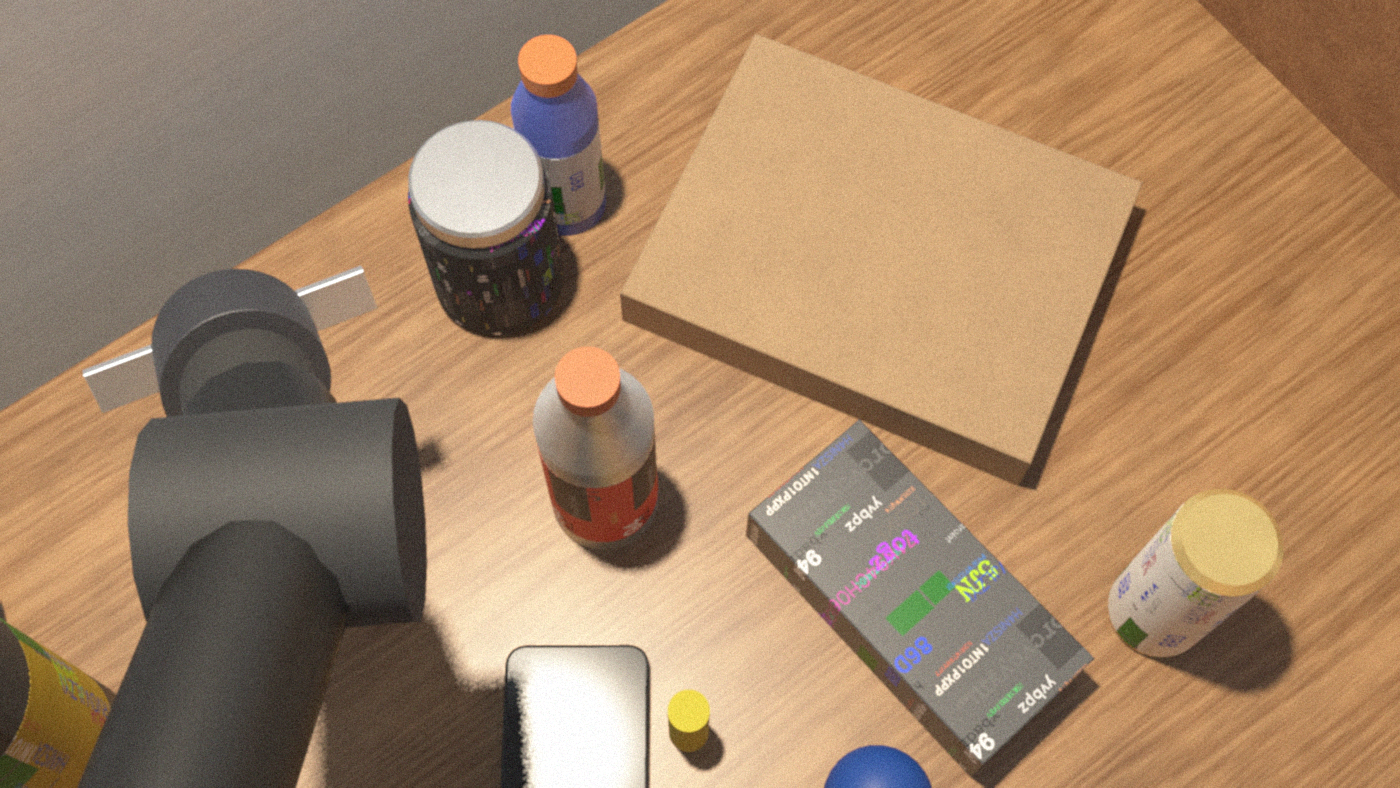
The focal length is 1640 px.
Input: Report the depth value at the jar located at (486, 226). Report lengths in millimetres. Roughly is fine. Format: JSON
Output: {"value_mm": 844}
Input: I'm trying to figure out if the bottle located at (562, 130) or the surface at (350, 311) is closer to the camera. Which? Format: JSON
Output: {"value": "surface at (350, 311)"}
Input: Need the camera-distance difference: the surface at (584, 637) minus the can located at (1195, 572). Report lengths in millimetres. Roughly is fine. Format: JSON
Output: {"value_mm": 121}
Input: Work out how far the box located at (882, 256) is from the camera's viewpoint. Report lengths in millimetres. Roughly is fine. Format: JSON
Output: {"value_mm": 934}
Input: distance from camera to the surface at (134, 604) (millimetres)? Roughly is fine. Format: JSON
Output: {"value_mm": 893}
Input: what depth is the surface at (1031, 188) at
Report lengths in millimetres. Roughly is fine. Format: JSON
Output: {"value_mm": 951}
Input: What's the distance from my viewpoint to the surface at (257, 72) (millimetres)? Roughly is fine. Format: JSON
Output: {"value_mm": 1008}
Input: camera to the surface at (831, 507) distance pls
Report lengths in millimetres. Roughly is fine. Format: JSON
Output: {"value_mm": 874}
